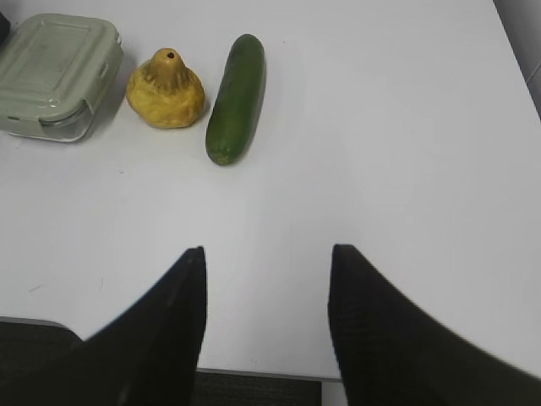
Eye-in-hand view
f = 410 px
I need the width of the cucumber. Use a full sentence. The width of the cucumber is 0.046 m.
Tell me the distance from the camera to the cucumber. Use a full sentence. Measured from the camera, the cucumber is 0.385 m away.
